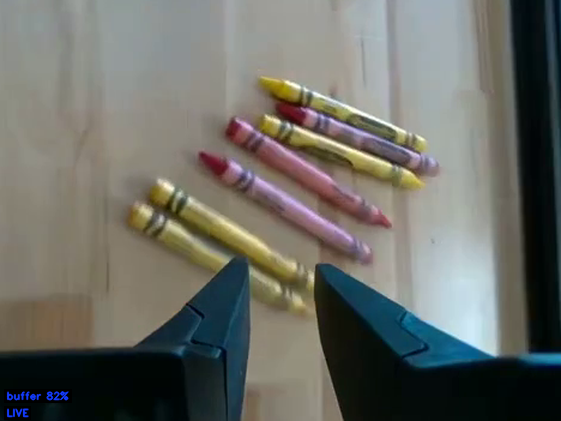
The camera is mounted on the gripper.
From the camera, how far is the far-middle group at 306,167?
Approximately 0.171 metres
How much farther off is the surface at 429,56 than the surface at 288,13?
Approximately 0.036 metres
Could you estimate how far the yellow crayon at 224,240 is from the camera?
Approximately 0.158 metres
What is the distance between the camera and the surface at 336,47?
Approximately 0.189 metres
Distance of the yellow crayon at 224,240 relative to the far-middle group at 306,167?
Approximately 0.048 metres
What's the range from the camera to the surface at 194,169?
Approximately 0.156 metres
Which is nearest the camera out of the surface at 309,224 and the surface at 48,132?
The surface at 48,132
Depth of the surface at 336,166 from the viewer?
Approximately 0.183 metres
